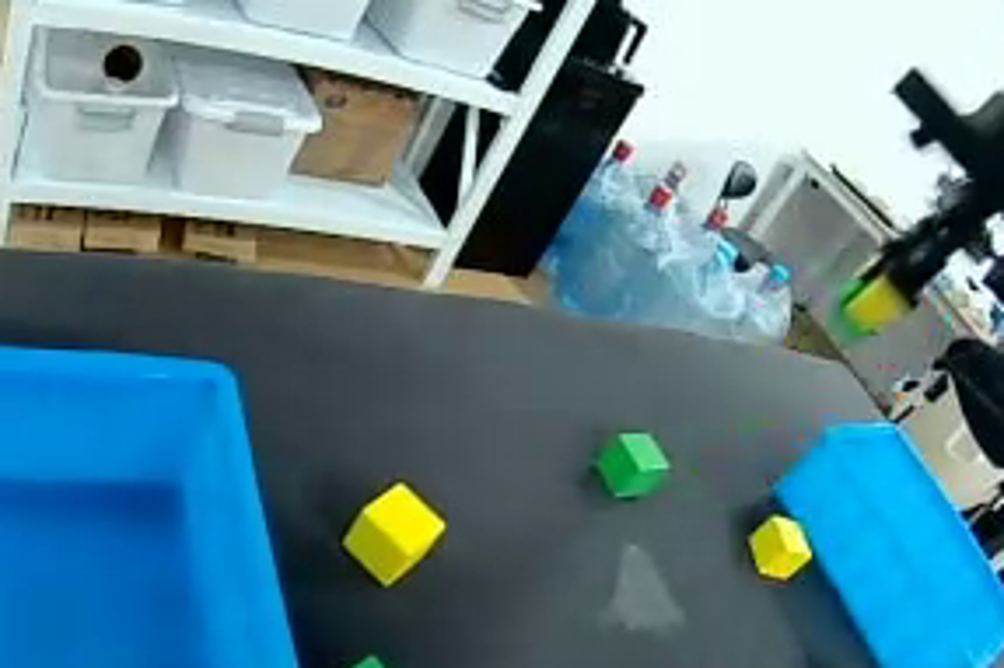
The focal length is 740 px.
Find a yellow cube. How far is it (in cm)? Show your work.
Location: (400, 526)
Edge pixels: (362, 564), (426, 500)
Span in the image = √((426 - 362)² + (564 - 500)²) = 91 px
Actual span ≈ 4.2 cm
Distance = focal length × actual span / span in the image = 740 × 4.2 / 91 = 34.2 cm
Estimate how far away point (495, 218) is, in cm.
193.0
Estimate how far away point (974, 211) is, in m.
0.286
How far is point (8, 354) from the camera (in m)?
0.253
